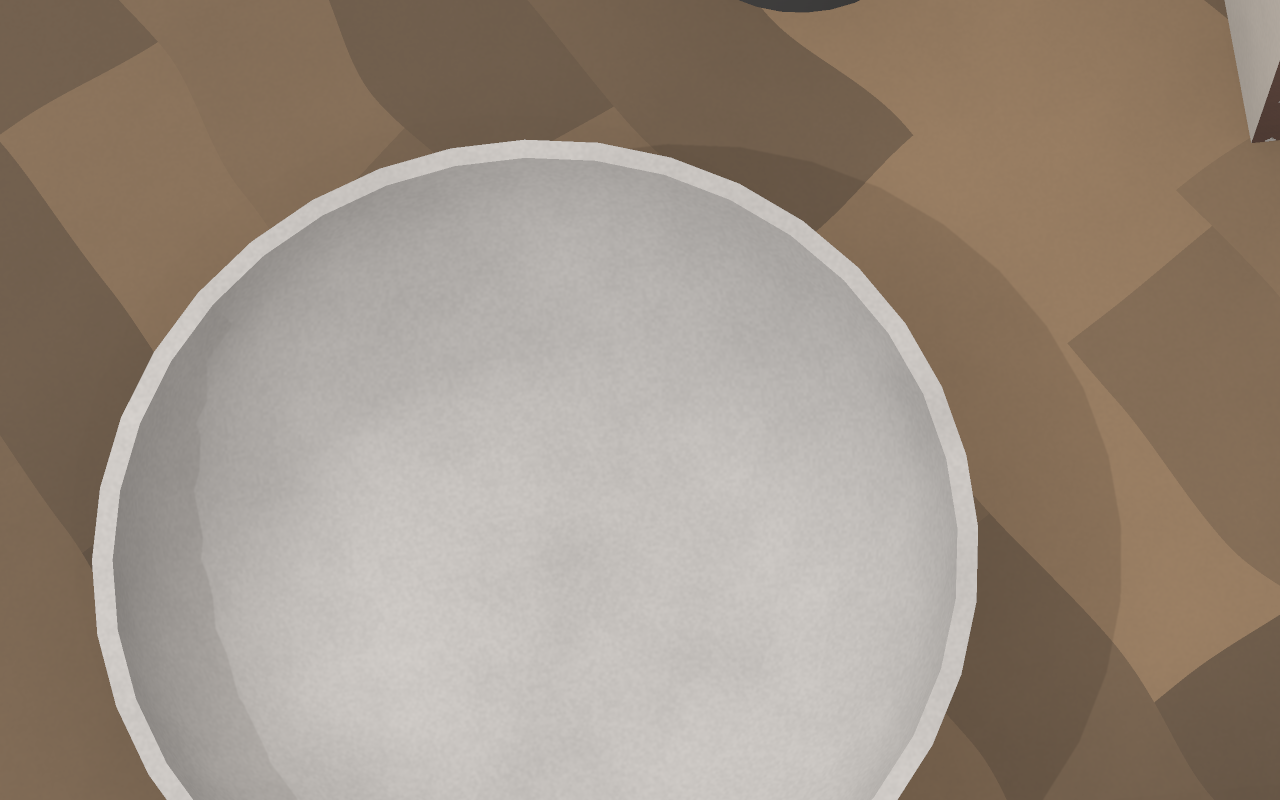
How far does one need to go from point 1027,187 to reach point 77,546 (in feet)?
0.53

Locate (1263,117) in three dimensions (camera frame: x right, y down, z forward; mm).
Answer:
(98, -45, 567)

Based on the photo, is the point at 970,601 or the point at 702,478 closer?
the point at 970,601

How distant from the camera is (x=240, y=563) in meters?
0.55

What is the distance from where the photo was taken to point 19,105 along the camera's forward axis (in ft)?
1.91

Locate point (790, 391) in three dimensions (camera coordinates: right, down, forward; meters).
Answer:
(0.023, -0.001, 0.551)

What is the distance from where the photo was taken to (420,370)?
0.56 meters

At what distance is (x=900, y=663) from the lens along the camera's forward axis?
0.53 m

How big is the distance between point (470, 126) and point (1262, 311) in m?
0.13

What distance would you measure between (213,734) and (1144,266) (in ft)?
0.54

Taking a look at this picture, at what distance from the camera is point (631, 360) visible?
55.9 centimetres

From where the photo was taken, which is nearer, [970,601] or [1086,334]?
[970,601]

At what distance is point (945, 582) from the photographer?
0.52m

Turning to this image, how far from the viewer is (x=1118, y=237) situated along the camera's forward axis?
572 mm

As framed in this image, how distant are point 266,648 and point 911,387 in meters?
0.10

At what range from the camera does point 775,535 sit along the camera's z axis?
21.67 inches

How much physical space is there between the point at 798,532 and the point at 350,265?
3.14 inches

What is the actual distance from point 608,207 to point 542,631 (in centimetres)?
6.6

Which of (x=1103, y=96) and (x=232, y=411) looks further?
(x=1103, y=96)

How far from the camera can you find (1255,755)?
0.54m

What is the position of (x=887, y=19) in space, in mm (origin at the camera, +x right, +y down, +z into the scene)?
(40, -62, 586)
